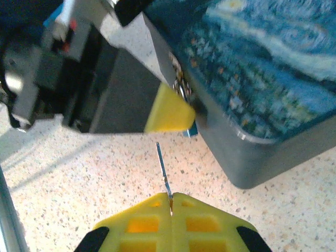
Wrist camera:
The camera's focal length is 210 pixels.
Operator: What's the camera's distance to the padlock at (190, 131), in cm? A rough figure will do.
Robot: 16
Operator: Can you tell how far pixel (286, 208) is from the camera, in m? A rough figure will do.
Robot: 0.16
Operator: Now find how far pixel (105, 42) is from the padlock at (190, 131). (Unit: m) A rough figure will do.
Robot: 0.08
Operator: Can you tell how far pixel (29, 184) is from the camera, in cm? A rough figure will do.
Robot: 29
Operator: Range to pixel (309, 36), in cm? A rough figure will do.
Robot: 12
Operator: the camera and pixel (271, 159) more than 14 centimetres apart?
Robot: No
